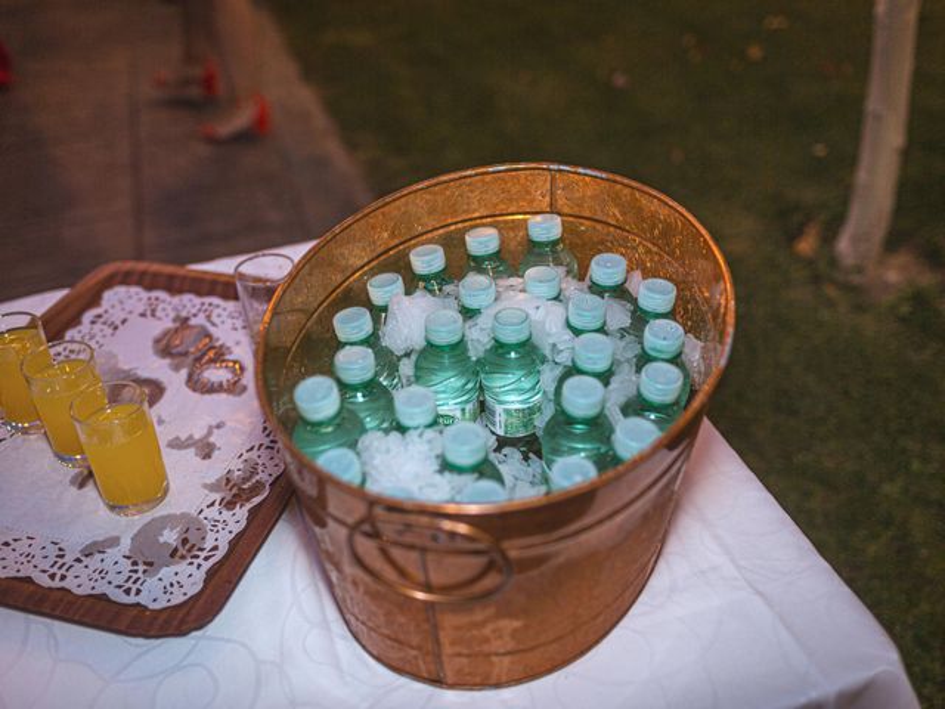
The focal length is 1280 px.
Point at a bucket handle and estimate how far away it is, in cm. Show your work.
Position in the image: (433, 526)
Opposite edges: (347, 538), (511, 576)
Apparent size = √((511 - 347)² + (576 - 538)²) = 168 px
True size ≈ 11.5 cm
Depth = focal length · true size / apparent size = 1280 · 11.5 / 168 = 87.6 cm
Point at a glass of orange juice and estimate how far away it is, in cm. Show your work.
Position in the image: (121, 446)
Opposite edges: (101, 384), (142, 511)
Apparent size = √((142 - 101)² + (511 - 384)²) = 133 px
True size ≈ 11.6 cm
Depth = focal length · true size / apparent size = 1280 · 11.6 / 133 = 111.6 cm
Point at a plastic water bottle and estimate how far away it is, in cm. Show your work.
Position in the image: (513, 378)
Opposite edges: (510, 307), (516, 446)
Apparent size = √((516 - 510)² + (446 - 307)²) = 139 px
True size ≈ 11.5 cm
Depth = focal length · true size / apparent size = 1280 · 11.5 / 139 = 105.9 cm
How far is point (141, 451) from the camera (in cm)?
110.9
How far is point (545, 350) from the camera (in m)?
1.085
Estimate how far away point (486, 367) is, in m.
1.076
